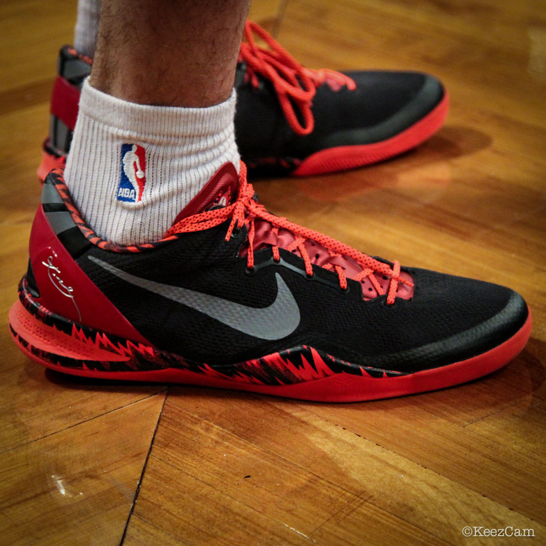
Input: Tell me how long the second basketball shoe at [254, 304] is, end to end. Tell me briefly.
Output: It's about 323 mm long.
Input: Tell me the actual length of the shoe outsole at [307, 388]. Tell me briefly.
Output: I'd put the shoe outsole at [307, 388] at 317 mm.
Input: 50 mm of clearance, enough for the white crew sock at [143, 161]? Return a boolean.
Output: false
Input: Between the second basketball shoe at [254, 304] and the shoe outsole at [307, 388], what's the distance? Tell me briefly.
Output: Around 65 mm, point to point.
